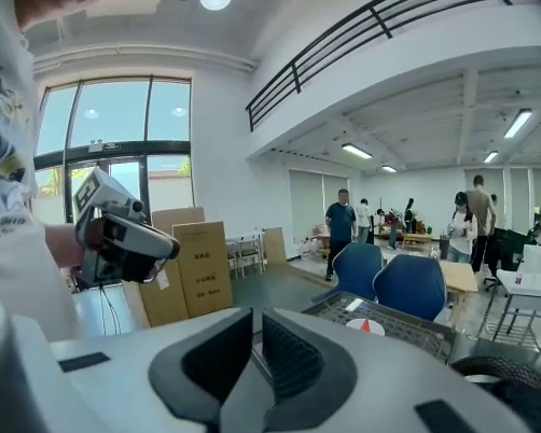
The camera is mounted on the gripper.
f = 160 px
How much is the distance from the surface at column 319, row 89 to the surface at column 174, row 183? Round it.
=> Approx. 3.0 m
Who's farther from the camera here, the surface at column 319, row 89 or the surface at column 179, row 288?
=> The surface at column 319, row 89
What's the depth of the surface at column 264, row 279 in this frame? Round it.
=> Approx. 2.7 m
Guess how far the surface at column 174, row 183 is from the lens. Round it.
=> Approx. 3.0 m
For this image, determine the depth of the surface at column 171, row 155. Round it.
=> Approx. 3.0 m
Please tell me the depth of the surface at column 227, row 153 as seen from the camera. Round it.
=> Approx. 3.4 m
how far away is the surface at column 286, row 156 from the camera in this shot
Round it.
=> Approx. 4.3 m
